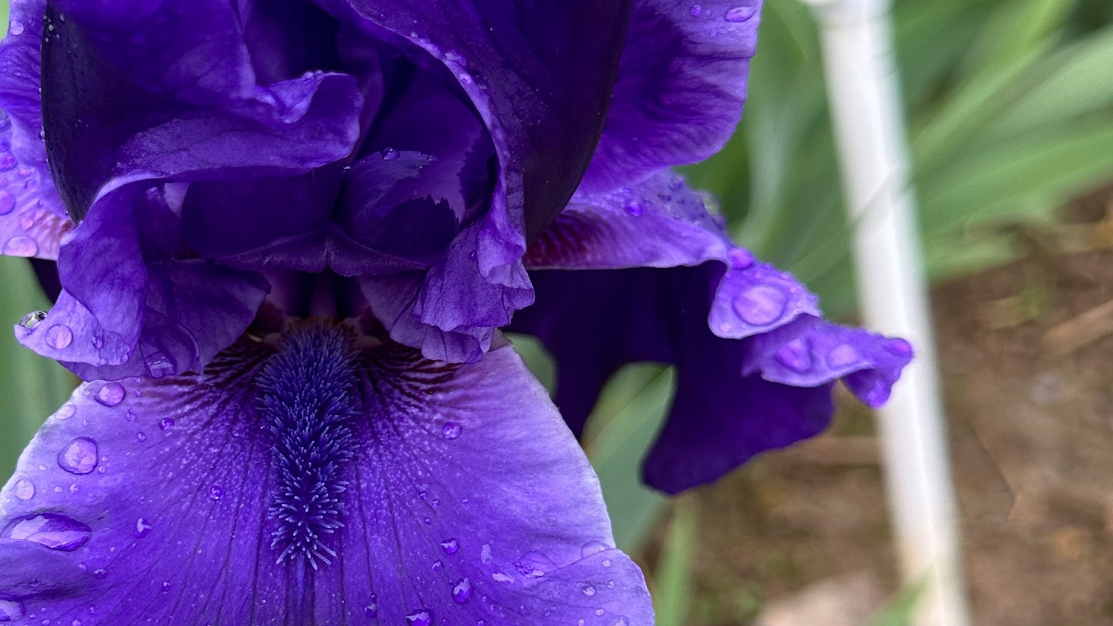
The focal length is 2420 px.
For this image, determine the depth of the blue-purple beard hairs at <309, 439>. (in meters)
roughly 0.241 m

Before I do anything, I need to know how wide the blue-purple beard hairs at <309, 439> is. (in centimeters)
roughly 0.8 cm

